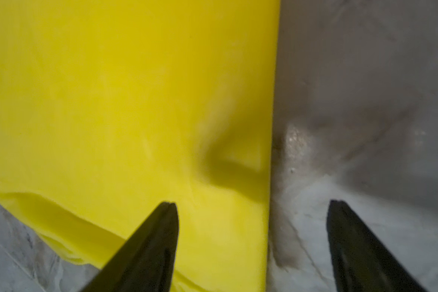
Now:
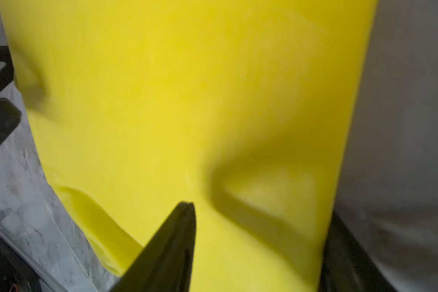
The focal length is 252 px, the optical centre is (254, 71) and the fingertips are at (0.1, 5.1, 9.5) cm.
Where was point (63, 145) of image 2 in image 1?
[5, 147]
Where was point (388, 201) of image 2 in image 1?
[286, 126]
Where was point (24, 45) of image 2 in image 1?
out of view
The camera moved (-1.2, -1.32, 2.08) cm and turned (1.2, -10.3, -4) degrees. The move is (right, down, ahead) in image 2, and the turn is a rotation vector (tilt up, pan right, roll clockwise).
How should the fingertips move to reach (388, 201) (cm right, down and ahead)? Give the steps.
Match in image 1: (286, 126)
Lens distortion: small
Corrected for the turn = (286, 126) rotated by (-1.2, 10.3, 4) degrees = (330, 138)
Disparity in y = 138 - 201 = -63 px
Pixels from centre = 138 - 71 = 67 px
Depth = (focal length * move down - pixels from centre * move ahead) / disparity = (252 * (-1.32) - 67 * 2.08) / (-63) = (-332.64 - 139.36) / (-63) = -472 / (-63) = 7.5 cm
Right of the camera ~ 4.0 cm
Down from the camera ~ 3.6 cm
Offset = (right, down, depth) - fingertips = (4.0, 3.6, 7.5) - (0.1, 5.1, 9.5) = (3.9, -1.5, -2.0) cm
Between the fingers? no
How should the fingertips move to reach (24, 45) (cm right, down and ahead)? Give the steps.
Match in image 1: out of view, so can't triangulate
Depth by eye ~ 17.6 cm
Right of the camera = (x - centre x) * depth / focal length = (24 - 254) * 17.6 / 252 = -16.1 cm
Down from the camera = (y - centre y) * depth / focal length = (45 - 71) * 17.6 / 252 = -1.8 cm
Offset = (right, down, depth) - fingertips = (-16.1, -1.8, 17.6) - (0.1, 5.1, 9.5) = (-16.2, -6.9, 8.1) cm
Between the fingers? no
